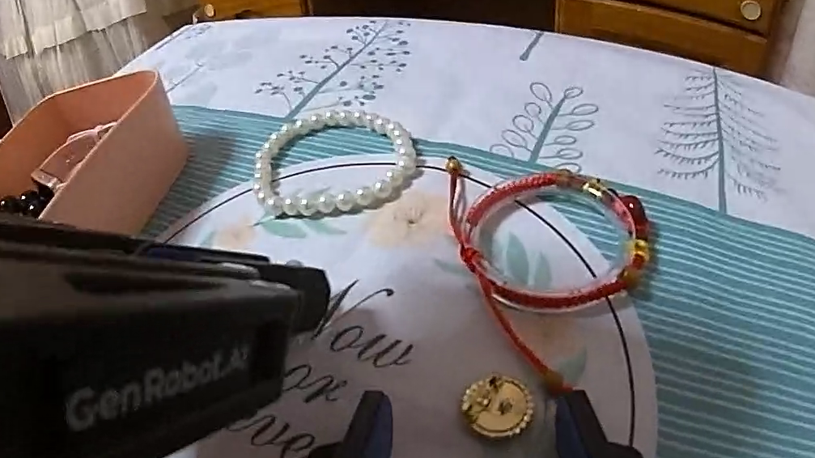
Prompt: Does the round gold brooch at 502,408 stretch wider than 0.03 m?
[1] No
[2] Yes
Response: 1

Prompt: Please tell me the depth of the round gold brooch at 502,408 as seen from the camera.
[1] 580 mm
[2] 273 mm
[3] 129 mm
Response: 3

